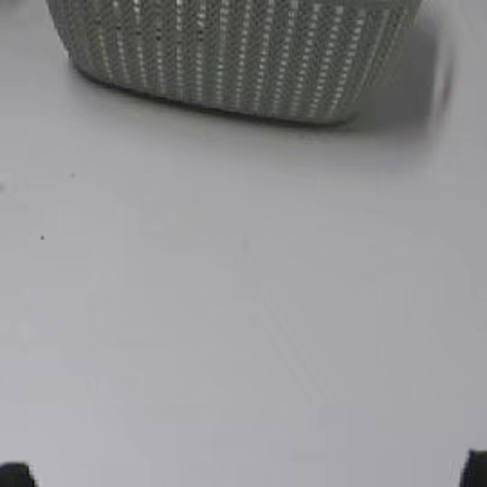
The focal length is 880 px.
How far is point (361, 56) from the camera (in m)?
0.454
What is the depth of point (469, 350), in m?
0.422
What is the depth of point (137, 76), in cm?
48.3
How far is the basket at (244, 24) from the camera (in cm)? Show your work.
Physical span ≈ 18.3 cm
Edge pixels: (58, 34), (403, 34)
Span in the image = 403 − 58 = 345 px
Depth = focal length × physical span / span in the image = 880 × 18.3 / 345 = 46.7 cm
